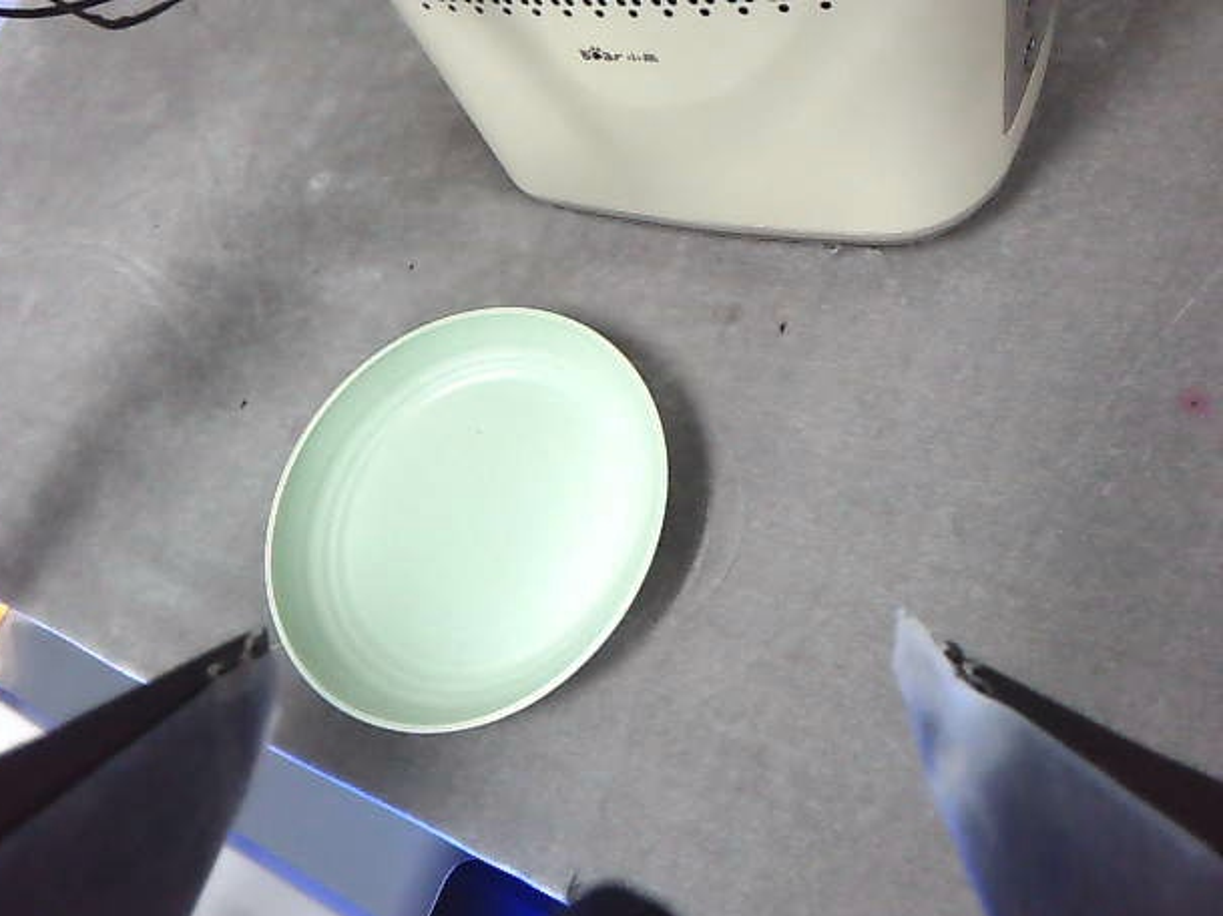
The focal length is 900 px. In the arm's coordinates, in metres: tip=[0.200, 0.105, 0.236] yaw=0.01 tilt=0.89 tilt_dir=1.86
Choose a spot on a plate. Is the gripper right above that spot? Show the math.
Plate: pixel (466, 517)
Going straight down, the gripper lands at: (798, 827)
Error right in the picture ≈ -0.137 m
Error up in the picture ≈ 0.137 m
Picture right, in the arm's axes = (cos(yaw), sin(yaw)) = (cos(0.01), sin(0.01)) = (1.000, 0.010)
Picture up, in the arm's axes = (-sin(yaw), cos(yaw)) = (-0.010, 1.000)
Move = error right × picture right + error up × picture up = -0.137 × (1.000, 0.010) + 0.137 × (-0.010, 1.000) = (-0.138, 0.136) m
Target = tip + move = (0.200, 0.105) + (-0.138, 0.136) = (0.062, 0.241) m
Length of the move = √((-0.138)² + 0.136²) = 0.194 m
Lined up (within 0.02 m)? 0.194 ≥ 0.02, so no
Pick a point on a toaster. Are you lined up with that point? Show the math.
Toaster: pixel (864, 121)
Going straight down, the gripper lands at: (798, 827)
Error right in the picture ≈ 0.057 m
Error up in the picture ≈ 0.221 m
Picture right, in the arm's axes = (cos(yaw), sin(yaw)) = (cos(0.01), sin(0.01)) = (1.000, 0.010)
Picture up, in the arm's axes = (-sin(yaw), cos(yaw)) = (-0.010, 1.000)
Move = error right × picture right + error up × picture up = 0.057 × (1.000, 0.010) + 0.221 × (-0.010, 1.000) = (0.055, 0.222) m
Target = tip + move = (0.200, 0.105) + (0.055, 0.222) = (0.255, 0.327) m
Length of the move = √(0.055² + 0.222²) = 0.229 m
Lined up (within 0.02 m)? 0.229 ≥ 0.02, so no
